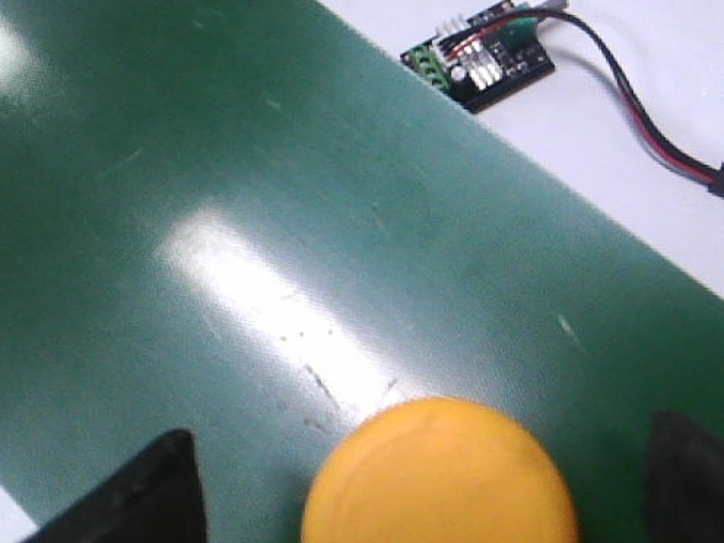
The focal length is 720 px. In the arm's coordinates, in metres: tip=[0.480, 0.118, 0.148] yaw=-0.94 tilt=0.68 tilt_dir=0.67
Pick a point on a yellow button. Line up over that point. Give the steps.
Yellow button: at (441, 534)
Where the gripper would land: (435, 481)
Error right in the picture ≈ 0.001 m
Error up in the picture ≈ -0.009 m
Picture right, in the arm's axes = (cos(yaw), sin(yaw)) = (cos(-0.94), sin(-0.94)) = (0.590, -0.808)
Picture up, in the arm's axes = (-sin(yaw), cos(yaw)) = (0.808, 0.590)
Move = error right · picture right + error up · picture up = 0.001 · (0.590, -0.808) + (-0.009) · (0.808, 0.590) = (-0.007, -0.006) m
Target = tip + move = (0.480, 0.118) + (-0.007, -0.006) = (0.473, 0.112) m
Length of the move = √((-0.007)² + (-0.006)²) = 0.009 m
Lined up already (within 0.02 m)? 0.009 < 0.02, so yes
